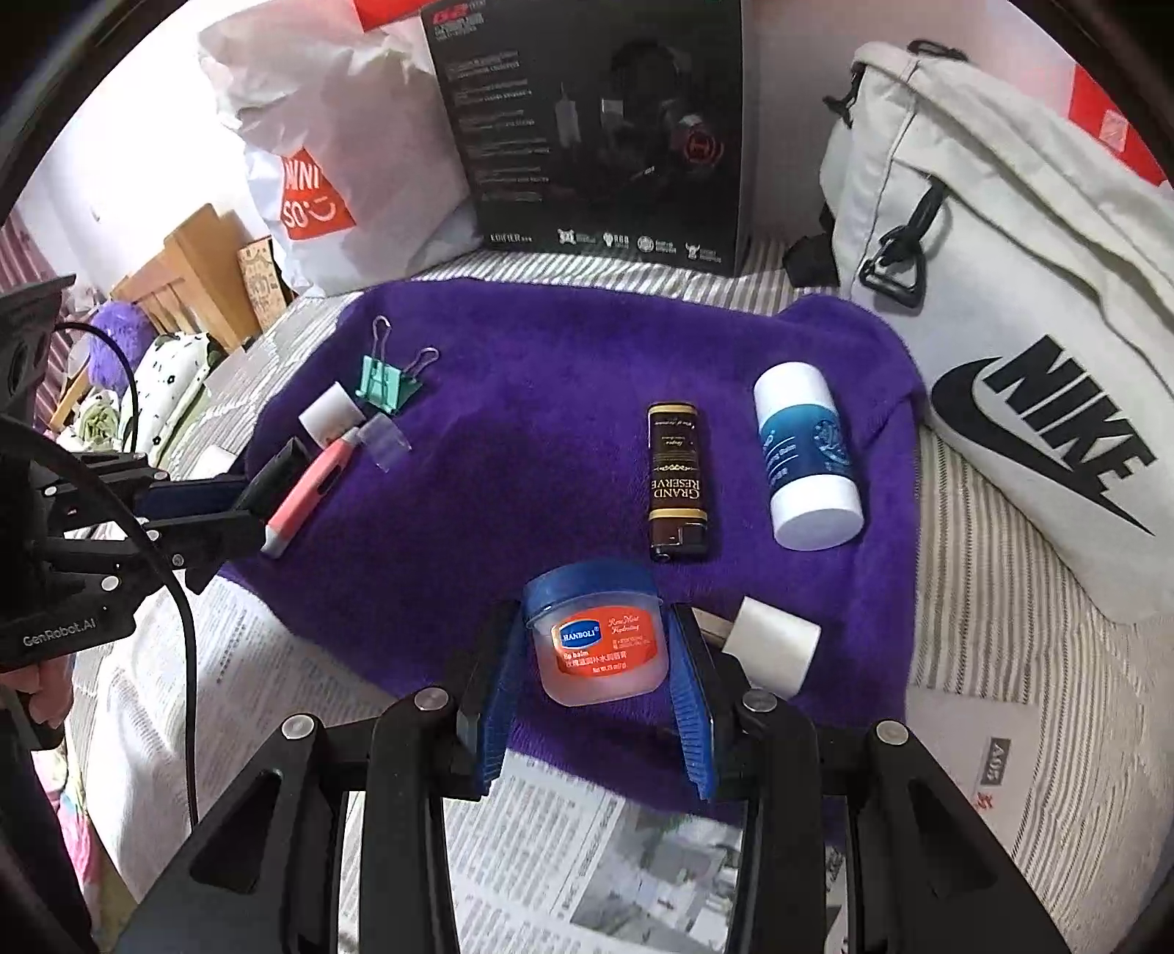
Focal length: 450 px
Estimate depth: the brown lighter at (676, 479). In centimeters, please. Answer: 18.4 cm
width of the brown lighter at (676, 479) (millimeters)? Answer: 23 mm
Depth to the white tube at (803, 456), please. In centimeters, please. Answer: 15.5 cm
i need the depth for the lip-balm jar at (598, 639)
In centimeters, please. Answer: 10.4 cm
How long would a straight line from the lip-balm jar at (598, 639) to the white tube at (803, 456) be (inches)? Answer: 4.1 in
